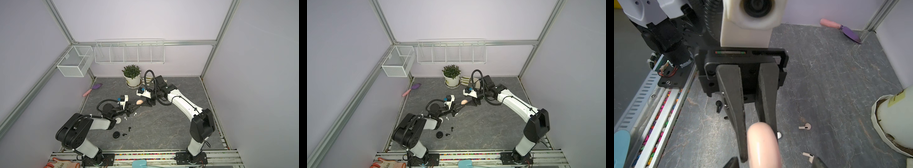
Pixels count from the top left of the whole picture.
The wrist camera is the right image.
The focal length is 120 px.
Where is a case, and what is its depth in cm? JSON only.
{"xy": [764, 159], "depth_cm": 8.2}
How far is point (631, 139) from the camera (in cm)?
29.0
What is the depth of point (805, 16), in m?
0.565
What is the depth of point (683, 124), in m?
0.313
